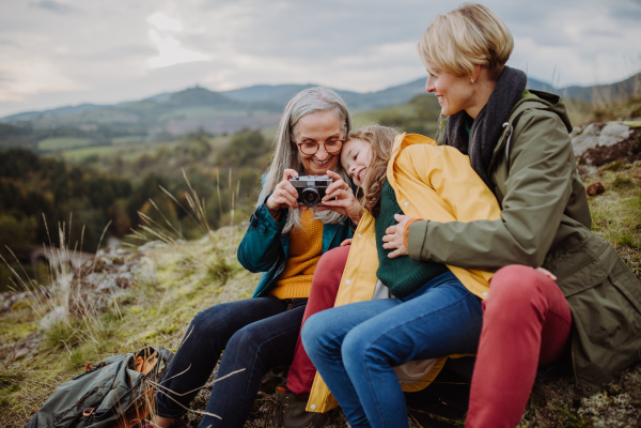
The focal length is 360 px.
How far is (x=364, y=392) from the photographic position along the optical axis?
57.9 inches

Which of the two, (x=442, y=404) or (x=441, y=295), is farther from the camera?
(x=442, y=404)

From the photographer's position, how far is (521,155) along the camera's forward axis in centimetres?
154

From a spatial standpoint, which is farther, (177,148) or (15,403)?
(177,148)

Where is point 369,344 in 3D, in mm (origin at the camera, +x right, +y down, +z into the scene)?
(199, 531, 1478)

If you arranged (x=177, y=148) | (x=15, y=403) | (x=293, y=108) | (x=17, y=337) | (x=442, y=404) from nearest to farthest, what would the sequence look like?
1. (x=442, y=404)
2. (x=293, y=108)
3. (x=15, y=403)
4. (x=17, y=337)
5. (x=177, y=148)

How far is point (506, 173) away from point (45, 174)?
58456 mm

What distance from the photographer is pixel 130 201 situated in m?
45.4

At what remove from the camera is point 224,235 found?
545cm

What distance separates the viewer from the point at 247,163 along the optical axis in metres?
58.8

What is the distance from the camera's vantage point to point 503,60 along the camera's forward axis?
177 cm

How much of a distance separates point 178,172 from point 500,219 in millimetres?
67435

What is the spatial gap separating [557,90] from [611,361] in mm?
3201

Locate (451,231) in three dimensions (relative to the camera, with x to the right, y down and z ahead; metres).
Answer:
(0.56, 0.07, 1.54)

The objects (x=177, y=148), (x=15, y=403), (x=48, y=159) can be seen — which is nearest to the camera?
(x=15, y=403)

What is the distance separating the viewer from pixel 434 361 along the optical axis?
180 centimetres

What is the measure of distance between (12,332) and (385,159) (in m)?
5.36

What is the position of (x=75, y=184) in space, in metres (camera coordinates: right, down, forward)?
(-31.08, -3.72, 45.81)

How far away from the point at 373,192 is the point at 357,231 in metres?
0.24

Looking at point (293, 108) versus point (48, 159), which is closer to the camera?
point (293, 108)

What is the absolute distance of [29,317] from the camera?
5.25 m

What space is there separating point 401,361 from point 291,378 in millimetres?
803

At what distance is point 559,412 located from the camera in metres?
1.64
